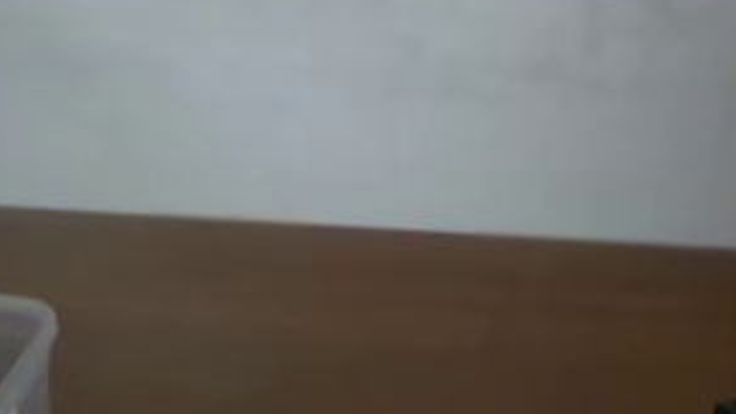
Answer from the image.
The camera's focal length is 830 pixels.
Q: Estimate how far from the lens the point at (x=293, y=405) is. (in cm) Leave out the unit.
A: 46.7
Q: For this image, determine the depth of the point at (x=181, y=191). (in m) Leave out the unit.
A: 0.651
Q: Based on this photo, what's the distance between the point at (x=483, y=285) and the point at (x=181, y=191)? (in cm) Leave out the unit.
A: 24.6
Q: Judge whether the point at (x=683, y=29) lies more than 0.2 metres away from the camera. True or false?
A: True
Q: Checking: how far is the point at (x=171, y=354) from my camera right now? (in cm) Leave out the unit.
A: 50.2
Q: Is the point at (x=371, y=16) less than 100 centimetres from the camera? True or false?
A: True
